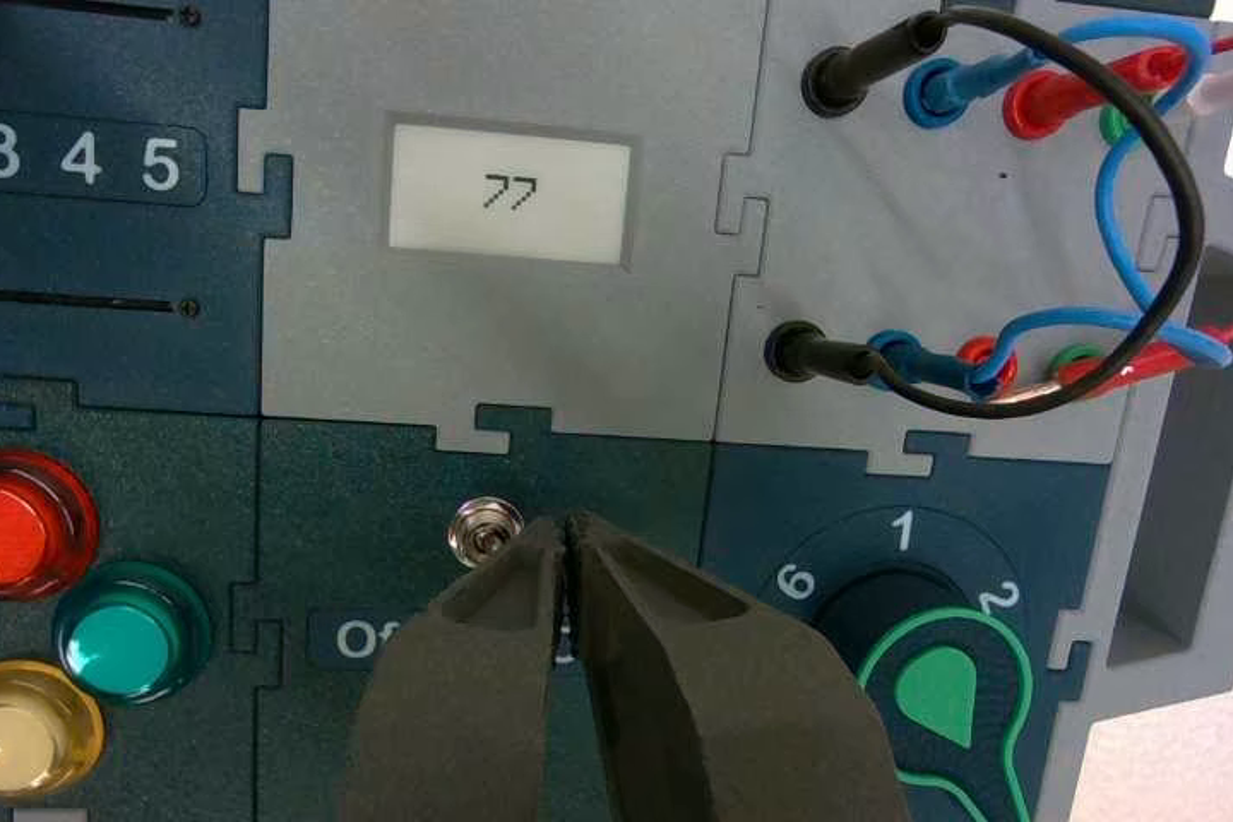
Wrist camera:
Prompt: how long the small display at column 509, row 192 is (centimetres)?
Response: 4.8 cm

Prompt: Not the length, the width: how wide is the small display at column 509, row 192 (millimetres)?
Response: 24 mm

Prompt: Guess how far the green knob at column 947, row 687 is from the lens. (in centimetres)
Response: 15.5 cm

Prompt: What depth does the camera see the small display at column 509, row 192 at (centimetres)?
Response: 15.1 cm

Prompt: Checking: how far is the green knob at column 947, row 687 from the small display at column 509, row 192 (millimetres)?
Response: 141 mm

